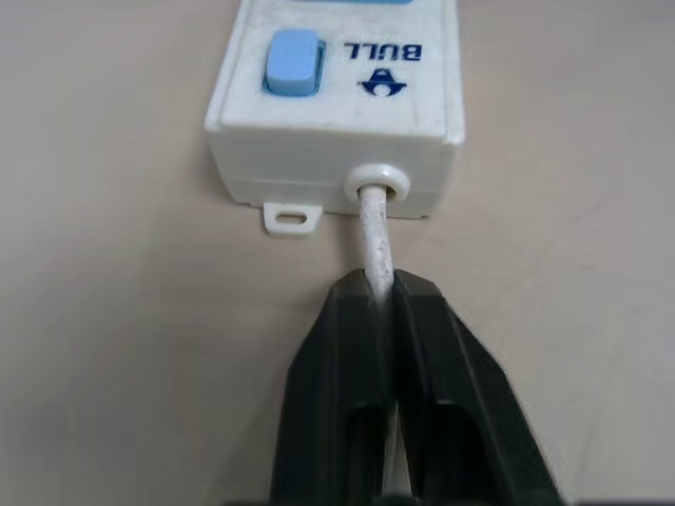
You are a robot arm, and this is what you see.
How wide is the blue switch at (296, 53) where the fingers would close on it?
1.3 centimetres
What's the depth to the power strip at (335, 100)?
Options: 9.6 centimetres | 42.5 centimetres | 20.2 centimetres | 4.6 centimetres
9.6 centimetres
